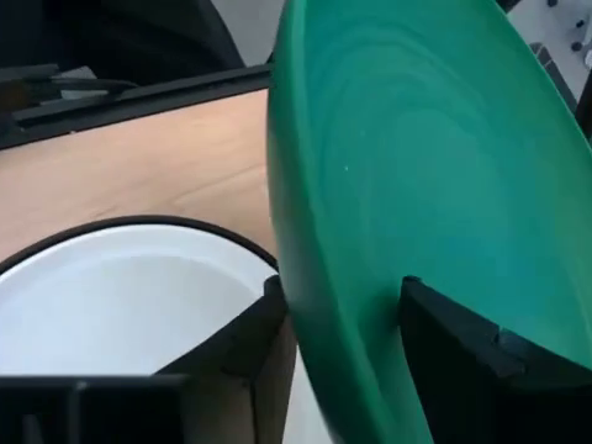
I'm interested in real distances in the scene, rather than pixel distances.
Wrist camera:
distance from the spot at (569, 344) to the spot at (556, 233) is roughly 48 mm
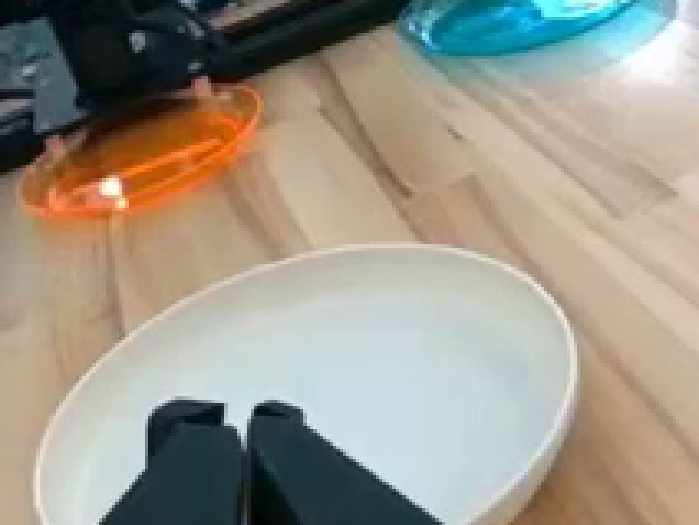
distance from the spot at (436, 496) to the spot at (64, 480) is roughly 138 mm
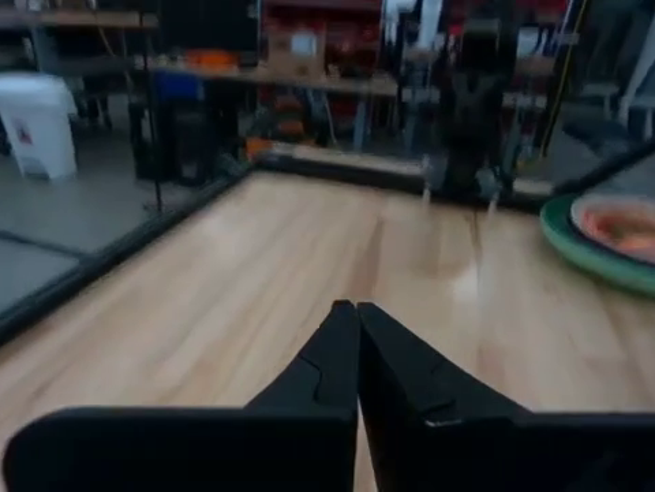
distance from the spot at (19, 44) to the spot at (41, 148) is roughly 1117 mm
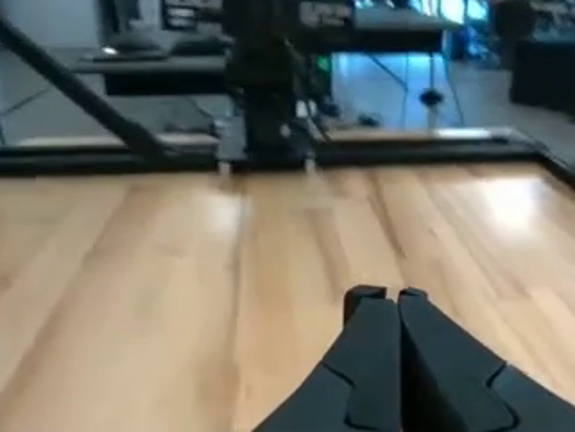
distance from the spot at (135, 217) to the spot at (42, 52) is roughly 238 mm
